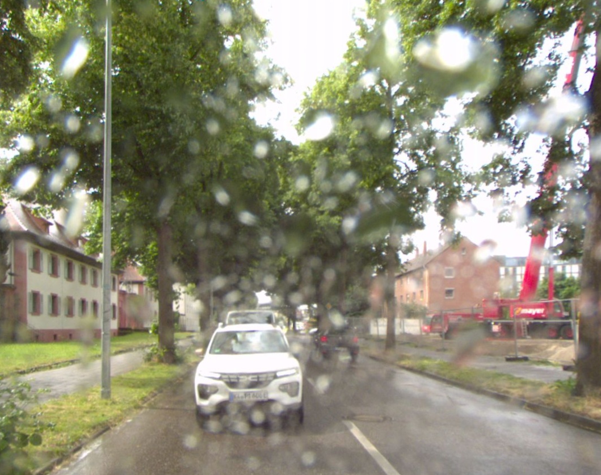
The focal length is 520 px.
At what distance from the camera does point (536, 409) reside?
29.5ft

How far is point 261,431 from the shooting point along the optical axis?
7.20 m

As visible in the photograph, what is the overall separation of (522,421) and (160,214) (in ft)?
38.9

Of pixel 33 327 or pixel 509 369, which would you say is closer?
pixel 509 369

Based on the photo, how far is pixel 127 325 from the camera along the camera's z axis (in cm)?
5717

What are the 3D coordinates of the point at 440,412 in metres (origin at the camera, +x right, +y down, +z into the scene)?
(2.54, 3.23, 9.34)

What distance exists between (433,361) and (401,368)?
1.69 meters

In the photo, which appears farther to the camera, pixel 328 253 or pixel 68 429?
pixel 328 253

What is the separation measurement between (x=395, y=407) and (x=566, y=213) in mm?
5342

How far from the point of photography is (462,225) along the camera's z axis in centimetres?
2366

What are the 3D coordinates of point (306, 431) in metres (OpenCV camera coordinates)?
(0.08, 2.86, 7.30)

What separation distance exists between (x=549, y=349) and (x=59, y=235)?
40.3 meters

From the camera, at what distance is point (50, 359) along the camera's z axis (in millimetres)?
16819

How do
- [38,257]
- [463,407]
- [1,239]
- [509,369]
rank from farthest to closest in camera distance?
[38,257] → [1,239] → [509,369] → [463,407]

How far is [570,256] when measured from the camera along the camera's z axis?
11.5 meters

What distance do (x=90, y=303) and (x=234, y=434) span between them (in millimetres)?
41483

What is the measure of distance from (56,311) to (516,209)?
3519 cm

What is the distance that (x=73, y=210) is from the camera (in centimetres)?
1702

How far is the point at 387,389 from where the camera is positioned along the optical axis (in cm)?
1234

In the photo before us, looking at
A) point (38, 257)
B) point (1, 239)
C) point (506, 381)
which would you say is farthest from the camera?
point (38, 257)

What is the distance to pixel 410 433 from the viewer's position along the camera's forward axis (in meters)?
7.22

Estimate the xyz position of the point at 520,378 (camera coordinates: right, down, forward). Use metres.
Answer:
(5.74, 3.75, 13.68)

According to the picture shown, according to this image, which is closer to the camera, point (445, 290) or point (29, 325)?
point (29, 325)
